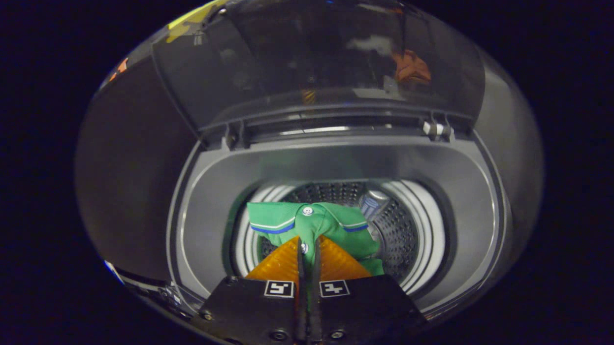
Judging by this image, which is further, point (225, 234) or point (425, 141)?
point (225, 234)

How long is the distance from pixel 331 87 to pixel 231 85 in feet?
0.36

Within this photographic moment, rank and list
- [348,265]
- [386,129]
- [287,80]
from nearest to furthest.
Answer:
1. [348,265]
2. [287,80]
3. [386,129]

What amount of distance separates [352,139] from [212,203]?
0.19 metres

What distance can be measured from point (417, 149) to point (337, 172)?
0.10 m

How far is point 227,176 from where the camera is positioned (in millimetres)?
193

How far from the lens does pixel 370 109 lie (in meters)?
0.15

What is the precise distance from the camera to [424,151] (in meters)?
0.14

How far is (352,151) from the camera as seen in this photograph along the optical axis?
0.526ft

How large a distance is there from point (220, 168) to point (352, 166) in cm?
16.4

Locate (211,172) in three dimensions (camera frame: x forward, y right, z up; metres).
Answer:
(0.178, -0.123, 0.001)

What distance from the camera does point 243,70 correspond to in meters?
0.12

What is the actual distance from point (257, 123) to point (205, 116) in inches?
3.28

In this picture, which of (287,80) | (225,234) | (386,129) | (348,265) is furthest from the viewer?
(225,234)

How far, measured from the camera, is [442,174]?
0.14 metres

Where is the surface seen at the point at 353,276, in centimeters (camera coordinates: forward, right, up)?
(7.3, 2.8, -7.2)

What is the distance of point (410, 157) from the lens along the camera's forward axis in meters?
0.16

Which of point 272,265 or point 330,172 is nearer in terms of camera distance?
point 272,265

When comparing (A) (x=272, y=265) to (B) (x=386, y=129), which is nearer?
(A) (x=272, y=265)

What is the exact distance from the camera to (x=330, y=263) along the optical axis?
0.297 feet

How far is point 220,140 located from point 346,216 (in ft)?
0.64

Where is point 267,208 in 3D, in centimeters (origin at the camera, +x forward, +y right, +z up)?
(16.1, -4.2, -4.4)

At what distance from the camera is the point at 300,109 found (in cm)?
15.9
